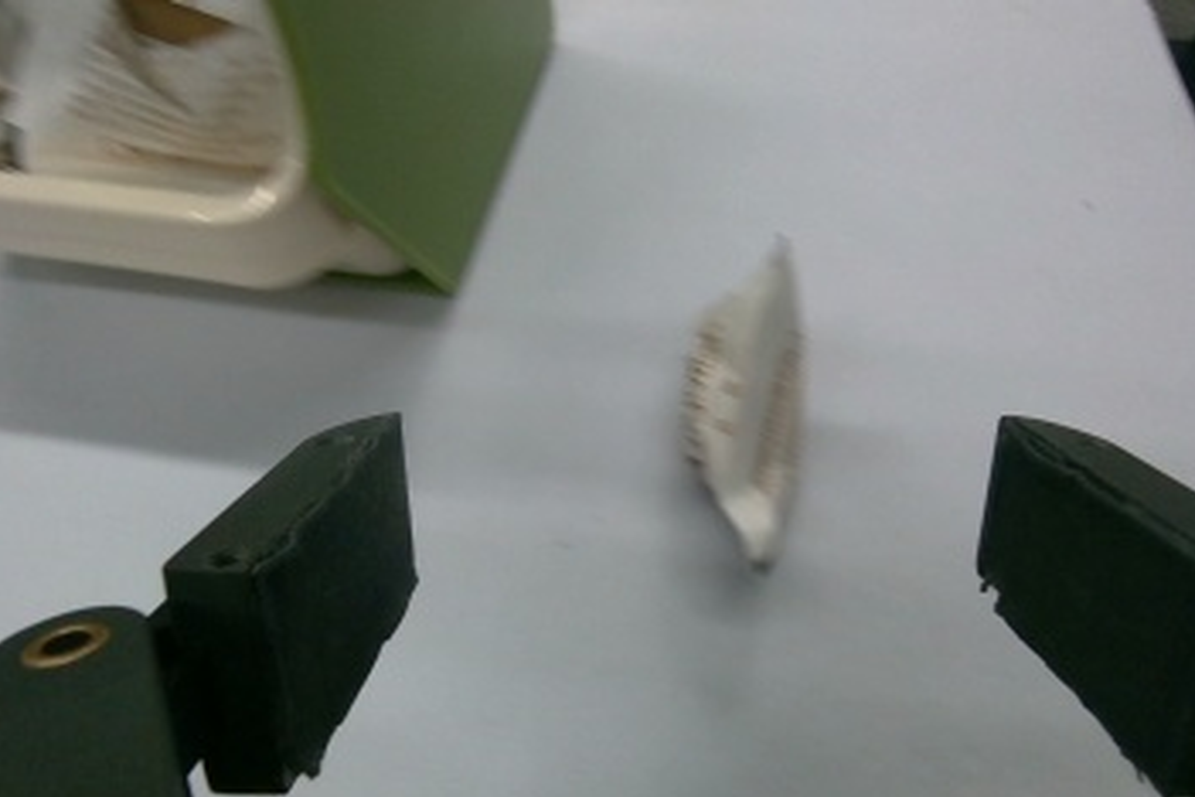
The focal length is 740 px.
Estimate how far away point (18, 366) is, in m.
0.193
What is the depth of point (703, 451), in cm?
14.8
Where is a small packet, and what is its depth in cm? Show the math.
Location: (747, 400)
Endpoints: (743, 280), (743, 553)
Apparent size = 553 - 280 = 273 px
Physical size ≈ 5.4 cm
Distance from the camera = focal length × physical size / apparent size = 740 × 5.4 / 273 = 14.6 cm
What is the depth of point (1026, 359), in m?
0.182
